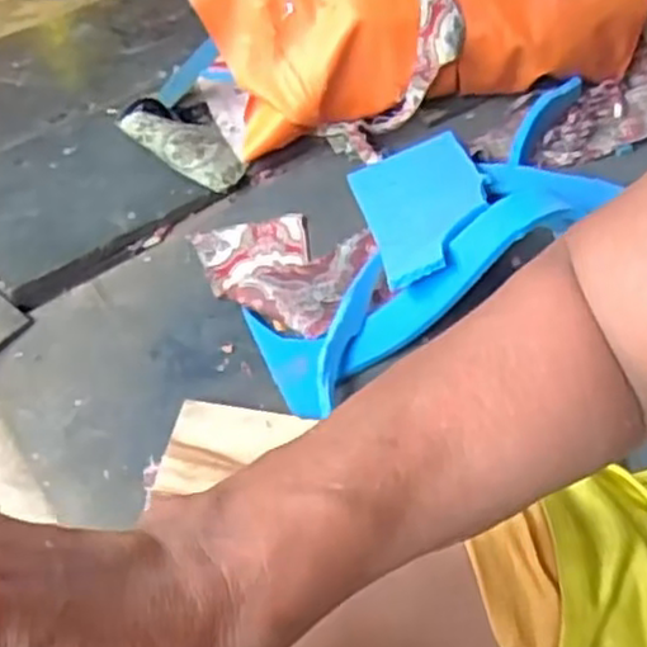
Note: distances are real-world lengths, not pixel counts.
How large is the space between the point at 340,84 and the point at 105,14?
25.04 inches

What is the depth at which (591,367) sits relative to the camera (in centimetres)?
32.4

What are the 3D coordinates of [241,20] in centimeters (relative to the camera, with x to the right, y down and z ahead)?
(-10.1, -37.3, 107.6)

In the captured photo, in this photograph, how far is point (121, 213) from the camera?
1175 millimetres

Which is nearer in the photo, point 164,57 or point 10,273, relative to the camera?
point 10,273

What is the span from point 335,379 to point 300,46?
0.424m

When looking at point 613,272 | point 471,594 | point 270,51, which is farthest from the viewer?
point 270,51

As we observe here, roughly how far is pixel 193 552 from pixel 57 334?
886 millimetres

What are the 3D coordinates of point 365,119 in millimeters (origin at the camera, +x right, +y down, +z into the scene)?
(57, -270, 1154)

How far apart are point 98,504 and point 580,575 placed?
26.25 inches

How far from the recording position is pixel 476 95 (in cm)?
120.2

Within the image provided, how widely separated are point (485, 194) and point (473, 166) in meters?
0.054

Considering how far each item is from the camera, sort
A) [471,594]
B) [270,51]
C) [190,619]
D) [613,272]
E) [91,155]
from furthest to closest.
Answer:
[91,155], [270,51], [471,594], [613,272], [190,619]

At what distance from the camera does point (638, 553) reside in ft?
1.330

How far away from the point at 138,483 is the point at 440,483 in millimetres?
713

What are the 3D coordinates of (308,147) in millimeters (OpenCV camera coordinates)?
(-20, -240, 1189)

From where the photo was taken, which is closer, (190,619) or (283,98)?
(190,619)

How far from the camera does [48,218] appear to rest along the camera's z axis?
1.198m

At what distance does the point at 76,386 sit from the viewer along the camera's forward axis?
103.2 cm

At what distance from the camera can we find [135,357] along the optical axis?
1.056 m

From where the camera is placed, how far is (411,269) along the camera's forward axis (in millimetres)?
961

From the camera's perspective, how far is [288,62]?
1.088 metres
